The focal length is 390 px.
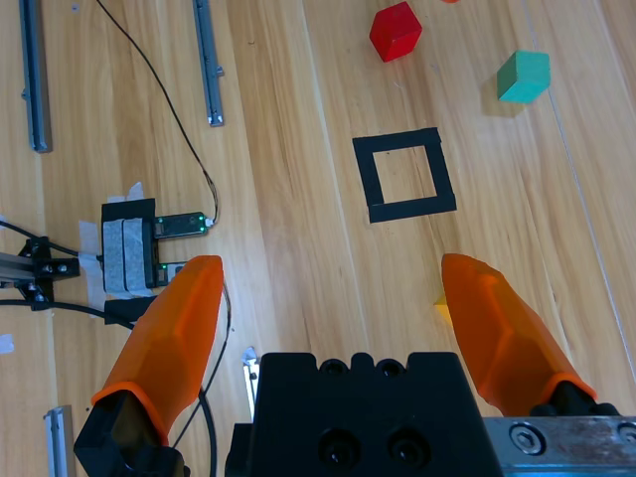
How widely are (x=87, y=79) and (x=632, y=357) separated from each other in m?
0.69

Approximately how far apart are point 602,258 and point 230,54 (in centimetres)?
49.5

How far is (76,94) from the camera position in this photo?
0.43 meters

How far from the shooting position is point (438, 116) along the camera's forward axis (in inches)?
18.18

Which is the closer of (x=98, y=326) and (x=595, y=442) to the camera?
(x=595, y=442)

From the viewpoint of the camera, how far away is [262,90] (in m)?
0.45

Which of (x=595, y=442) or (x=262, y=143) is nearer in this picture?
(x=595, y=442)

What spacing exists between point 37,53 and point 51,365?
339 millimetres

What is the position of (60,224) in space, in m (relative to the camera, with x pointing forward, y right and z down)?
(0.409, -0.274, -0.024)

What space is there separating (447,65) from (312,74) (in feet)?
0.55

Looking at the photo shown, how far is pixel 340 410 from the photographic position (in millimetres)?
71

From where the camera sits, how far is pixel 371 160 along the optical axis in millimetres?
447

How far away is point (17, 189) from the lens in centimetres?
41.2

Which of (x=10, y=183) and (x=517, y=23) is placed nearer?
(x=10, y=183)

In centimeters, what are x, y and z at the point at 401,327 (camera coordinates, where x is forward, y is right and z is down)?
(41.7, 9.0, 8.6)

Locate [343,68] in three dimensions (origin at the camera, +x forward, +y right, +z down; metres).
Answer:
(0.464, 0.030, -0.214)

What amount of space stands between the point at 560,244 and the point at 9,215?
0.61 meters

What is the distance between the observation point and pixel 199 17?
446 mm

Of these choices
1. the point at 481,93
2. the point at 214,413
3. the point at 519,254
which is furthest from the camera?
the point at 481,93

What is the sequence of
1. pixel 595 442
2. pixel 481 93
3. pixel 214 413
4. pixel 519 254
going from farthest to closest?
pixel 481 93 > pixel 519 254 > pixel 214 413 > pixel 595 442

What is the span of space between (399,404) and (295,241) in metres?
0.36

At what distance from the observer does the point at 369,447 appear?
0.211 ft

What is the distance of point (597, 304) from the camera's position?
17.12 inches
